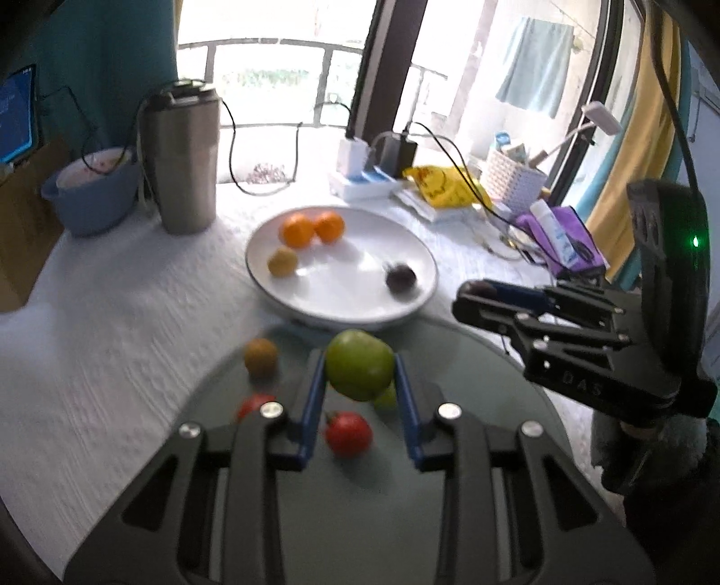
Q: How far into the scene is the green tomato located at (359, 363), counting from the camera? Use a full sentence.
A: From where the picture was taken, the green tomato located at (359, 363) is about 10.6 cm away.
Q: Would you say the point at (393, 365) or the point at (282, 276) is farther from the camera? Use a full sentence.
A: Between the point at (393, 365) and the point at (282, 276), the one lying at greater depth is the point at (282, 276).
Q: Say which is more distant from the camera: the point at (363, 241) or the point at (263, 128). Use a full sentence.
A: Seen from the camera, of the point at (363, 241) and the point at (263, 128) the further one is the point at (263, 128).
